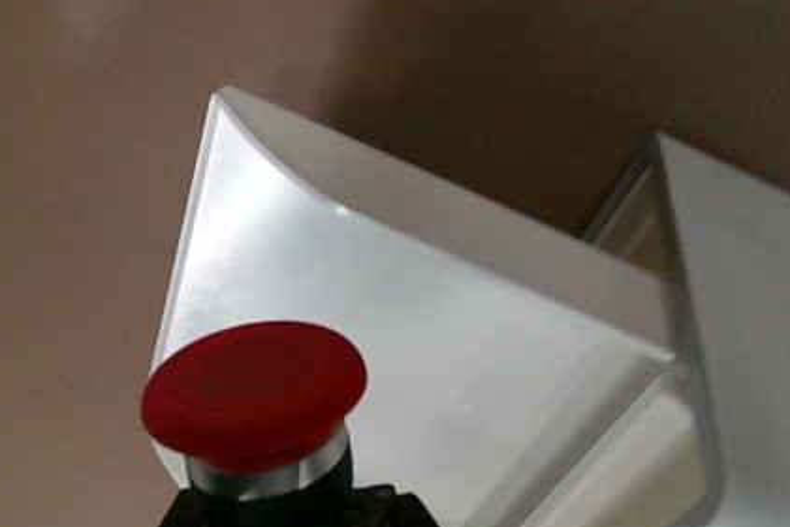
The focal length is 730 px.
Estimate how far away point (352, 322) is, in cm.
41.4
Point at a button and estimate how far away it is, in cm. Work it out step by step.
Location: (252, 392)
Opposite edges: (148, 432), (362, 361)
Size in the image = sqrt((362 - 148)^2 + (432 - 361)^2) = 225 px
Actual size ≈ 3.8 cm
Depth = focal length * actual size / size in the image = 730 * 3.8 / 225 = 12.3 cm
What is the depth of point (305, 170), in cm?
32.9
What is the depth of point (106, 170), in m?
0.575
